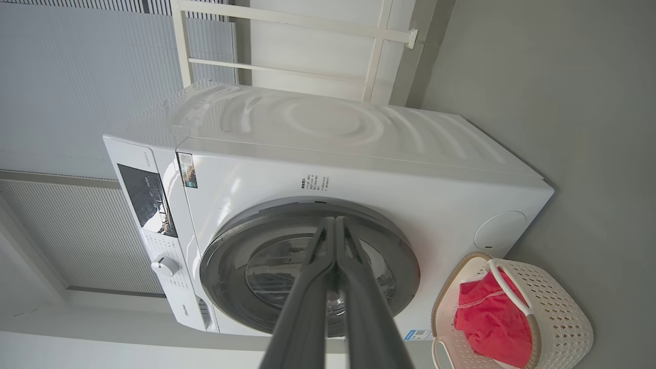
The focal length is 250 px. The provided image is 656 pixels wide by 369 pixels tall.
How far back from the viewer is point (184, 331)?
5.389 ft

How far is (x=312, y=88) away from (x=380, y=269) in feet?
2.826

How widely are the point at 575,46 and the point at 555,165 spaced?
217 millimetres

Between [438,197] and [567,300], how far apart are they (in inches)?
9.46

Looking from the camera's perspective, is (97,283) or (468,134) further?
(97,283)

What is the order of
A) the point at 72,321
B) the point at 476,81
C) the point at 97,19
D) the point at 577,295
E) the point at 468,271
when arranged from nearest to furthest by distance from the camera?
the point at 577,295 → the point at 468,271 → the point at 476,81 → the point at 97,19 → the point at 72,321

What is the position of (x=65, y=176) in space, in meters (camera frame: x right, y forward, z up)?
(-1.382, 1.308, 0.044)

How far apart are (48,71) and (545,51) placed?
68.86 inches

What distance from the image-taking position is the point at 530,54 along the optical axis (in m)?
0.523

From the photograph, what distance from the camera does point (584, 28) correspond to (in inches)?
15.84

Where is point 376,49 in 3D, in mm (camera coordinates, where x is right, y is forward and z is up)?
(208, 963, 523)

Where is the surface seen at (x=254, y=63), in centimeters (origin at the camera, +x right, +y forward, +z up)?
(-28.7, 105.6, 50.9)

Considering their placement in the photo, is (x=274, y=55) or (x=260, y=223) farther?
(x=274, y=55)

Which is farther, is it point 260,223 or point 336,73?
point 336,73

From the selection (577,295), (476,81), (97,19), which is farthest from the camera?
(97,19)

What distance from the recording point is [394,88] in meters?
1.098

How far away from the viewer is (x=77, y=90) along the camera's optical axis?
1.078 m

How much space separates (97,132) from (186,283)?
109.4 cm

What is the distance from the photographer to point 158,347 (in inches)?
60.58

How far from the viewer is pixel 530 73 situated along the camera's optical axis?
52.0 cm

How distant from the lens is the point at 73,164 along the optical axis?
1.271 m

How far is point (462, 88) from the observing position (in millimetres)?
761

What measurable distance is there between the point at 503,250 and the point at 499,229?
7.1cm
